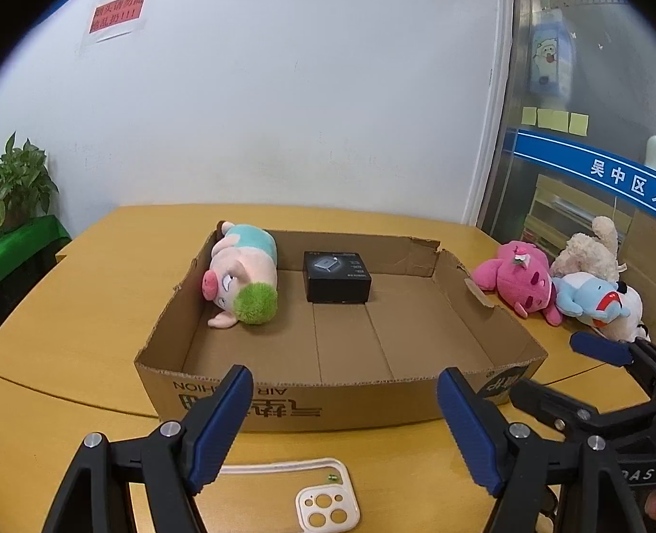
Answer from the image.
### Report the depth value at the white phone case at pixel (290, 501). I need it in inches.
About 7.6 inches

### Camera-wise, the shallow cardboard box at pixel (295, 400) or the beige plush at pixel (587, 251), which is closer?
The shallow cardboard box

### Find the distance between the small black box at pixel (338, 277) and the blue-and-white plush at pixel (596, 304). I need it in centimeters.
About 52.0 centimeters

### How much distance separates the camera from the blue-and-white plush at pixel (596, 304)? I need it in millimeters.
About 398 millimeters

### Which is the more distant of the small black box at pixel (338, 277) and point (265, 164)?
Point (265, 164)

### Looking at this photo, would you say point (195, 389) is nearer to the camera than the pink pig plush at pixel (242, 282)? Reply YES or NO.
YES

